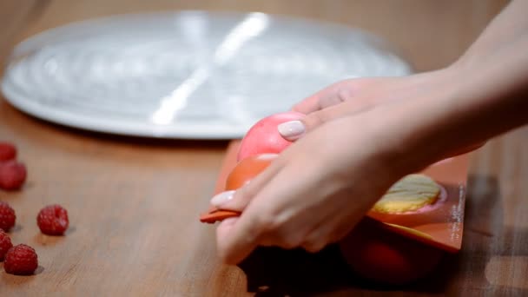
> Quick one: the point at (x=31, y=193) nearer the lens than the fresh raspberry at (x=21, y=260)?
No
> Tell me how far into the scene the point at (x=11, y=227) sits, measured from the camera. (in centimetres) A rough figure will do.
70
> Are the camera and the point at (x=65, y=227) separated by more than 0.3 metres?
Yes
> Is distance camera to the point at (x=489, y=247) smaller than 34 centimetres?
No
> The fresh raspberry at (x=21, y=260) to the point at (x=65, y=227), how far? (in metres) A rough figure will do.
0.07
